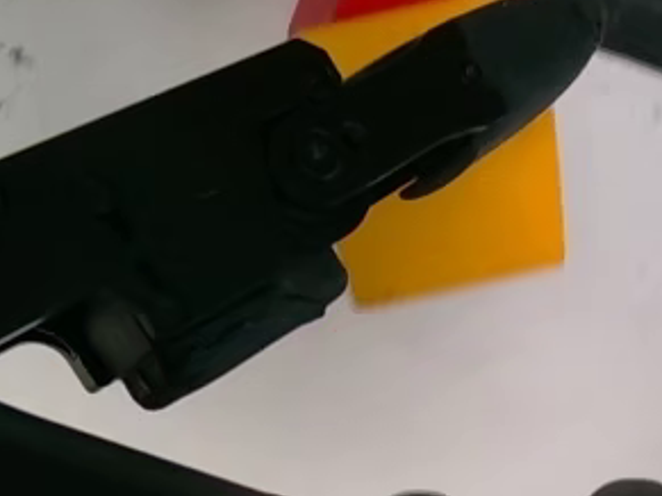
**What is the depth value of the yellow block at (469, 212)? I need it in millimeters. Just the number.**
185

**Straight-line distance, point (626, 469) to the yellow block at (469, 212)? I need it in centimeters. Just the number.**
30.0

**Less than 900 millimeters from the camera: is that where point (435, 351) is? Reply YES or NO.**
YES

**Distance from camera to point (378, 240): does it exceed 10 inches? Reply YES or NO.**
NO

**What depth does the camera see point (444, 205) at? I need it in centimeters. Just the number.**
18.4

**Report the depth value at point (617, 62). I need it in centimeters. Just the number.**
27.8

